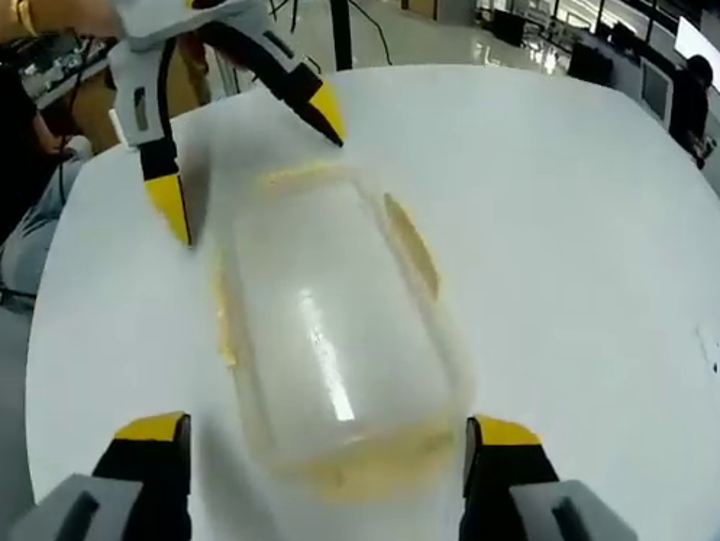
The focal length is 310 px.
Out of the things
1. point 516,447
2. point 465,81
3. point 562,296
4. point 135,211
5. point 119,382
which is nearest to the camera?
point 516,447

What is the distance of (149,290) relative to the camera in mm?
163

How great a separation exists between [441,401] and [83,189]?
38.8 cm

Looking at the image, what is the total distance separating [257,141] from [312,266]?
148 mm

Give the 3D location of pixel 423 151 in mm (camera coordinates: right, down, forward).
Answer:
(55, -98, 237)

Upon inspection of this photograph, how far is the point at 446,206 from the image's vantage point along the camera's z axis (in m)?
0.203

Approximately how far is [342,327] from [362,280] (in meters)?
0.030

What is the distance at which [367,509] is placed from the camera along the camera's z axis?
10.7cm

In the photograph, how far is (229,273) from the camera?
0.562 ft

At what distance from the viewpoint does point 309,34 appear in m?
2.370

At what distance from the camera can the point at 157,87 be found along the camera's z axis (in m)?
0.120

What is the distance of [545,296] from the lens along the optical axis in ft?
0.549

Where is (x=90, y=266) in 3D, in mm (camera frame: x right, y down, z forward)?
(-211, -4, 172)

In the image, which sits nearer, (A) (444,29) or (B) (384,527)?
(B) (384,527)

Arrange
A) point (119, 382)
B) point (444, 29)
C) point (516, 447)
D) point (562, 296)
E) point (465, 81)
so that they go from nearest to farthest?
1. point (516, 447)
2. point (119, 382)
3. point (562, 296)
4. point (465, 81)
5. point (444, 29)

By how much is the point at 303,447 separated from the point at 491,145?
27.7 cm

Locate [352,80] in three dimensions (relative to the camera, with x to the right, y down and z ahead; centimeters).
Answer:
(-0.3, -22.7, 31.6)

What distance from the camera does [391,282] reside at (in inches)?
6.70

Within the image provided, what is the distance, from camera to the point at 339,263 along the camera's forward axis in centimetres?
17.6

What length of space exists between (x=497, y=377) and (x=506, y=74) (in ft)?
1.494

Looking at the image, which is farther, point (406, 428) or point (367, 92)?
point (367, 92)

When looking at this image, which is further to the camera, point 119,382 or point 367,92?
point 367,92

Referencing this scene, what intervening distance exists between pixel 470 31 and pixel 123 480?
448.5cm
